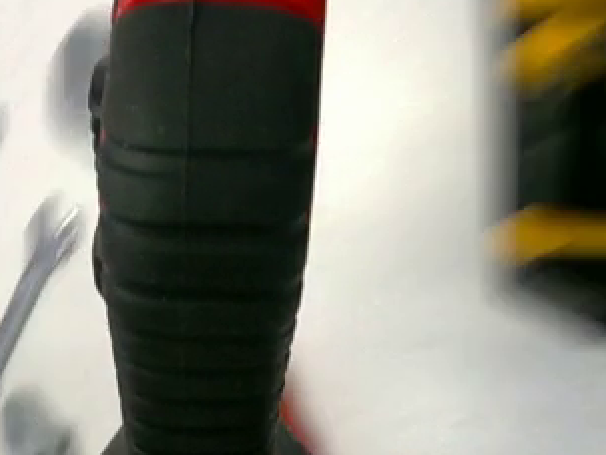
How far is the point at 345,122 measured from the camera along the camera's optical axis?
0.955 feet

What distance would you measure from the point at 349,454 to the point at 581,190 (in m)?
0.14

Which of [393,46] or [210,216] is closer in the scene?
[210,216]

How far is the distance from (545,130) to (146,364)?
159 millimetres

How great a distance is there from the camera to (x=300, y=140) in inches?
2.74

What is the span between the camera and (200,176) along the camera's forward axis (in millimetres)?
68

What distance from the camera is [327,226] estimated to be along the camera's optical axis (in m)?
0.30

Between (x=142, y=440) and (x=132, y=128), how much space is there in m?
0.04

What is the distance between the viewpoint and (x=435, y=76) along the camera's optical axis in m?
0.27

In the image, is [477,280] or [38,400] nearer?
[477,280]

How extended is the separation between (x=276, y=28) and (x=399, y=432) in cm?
24.3

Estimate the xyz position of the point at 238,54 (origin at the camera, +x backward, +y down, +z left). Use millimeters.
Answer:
(-66, -14, 6)

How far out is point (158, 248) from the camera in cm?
7.0

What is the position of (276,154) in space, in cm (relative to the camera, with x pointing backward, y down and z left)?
(-6.9, -0.6, 0.2)

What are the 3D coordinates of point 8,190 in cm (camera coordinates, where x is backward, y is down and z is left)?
(-39.8, -2.0, 15.3)

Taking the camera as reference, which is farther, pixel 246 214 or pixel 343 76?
pixel 343 76

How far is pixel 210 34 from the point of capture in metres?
0.07

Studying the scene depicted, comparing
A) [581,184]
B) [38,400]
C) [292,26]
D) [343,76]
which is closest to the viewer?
[292,26]

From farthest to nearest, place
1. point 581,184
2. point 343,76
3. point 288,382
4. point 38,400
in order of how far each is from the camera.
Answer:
point 38,400 → point 288,382 → point 343,76 → point 581,184

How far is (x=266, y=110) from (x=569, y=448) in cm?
22.5

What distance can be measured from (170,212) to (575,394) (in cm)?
21.7

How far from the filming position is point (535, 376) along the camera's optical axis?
0.26m

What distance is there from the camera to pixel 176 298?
0.07 m
